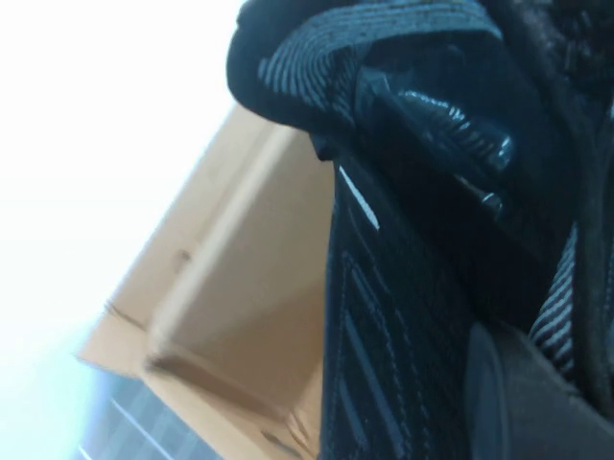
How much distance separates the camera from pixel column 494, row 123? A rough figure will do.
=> 11 centimetres.
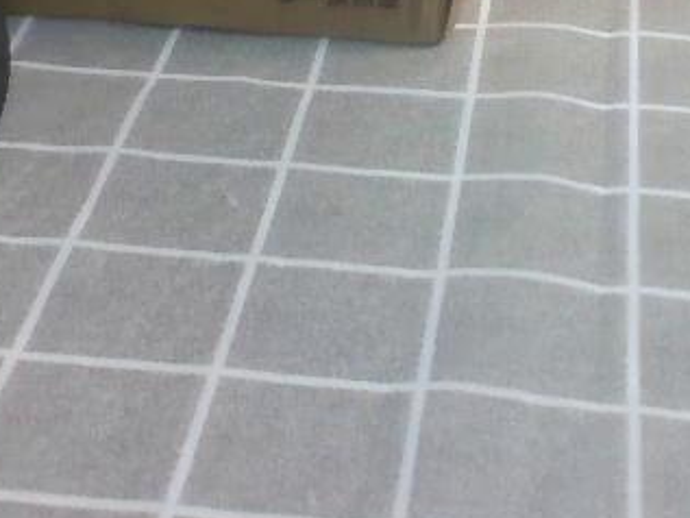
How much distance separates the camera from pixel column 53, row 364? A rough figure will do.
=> 31 centimetres.
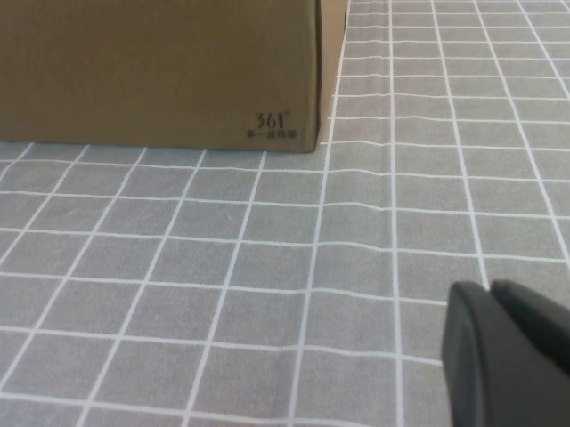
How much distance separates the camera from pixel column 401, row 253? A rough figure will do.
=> 32 centimetres.
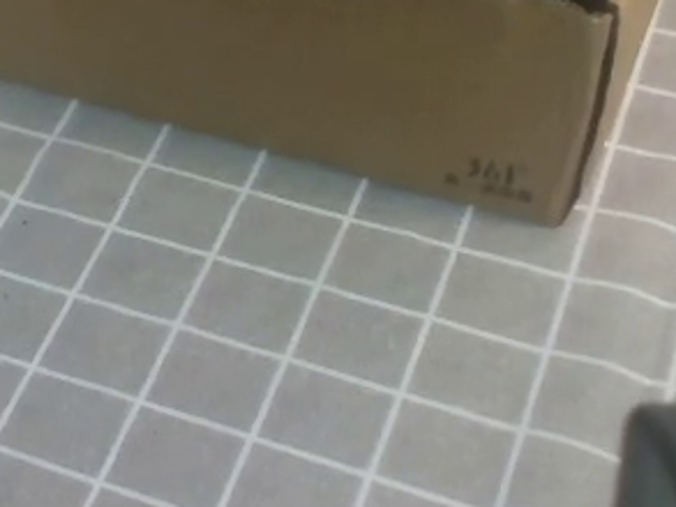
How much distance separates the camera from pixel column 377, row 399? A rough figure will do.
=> 55 centimetres.
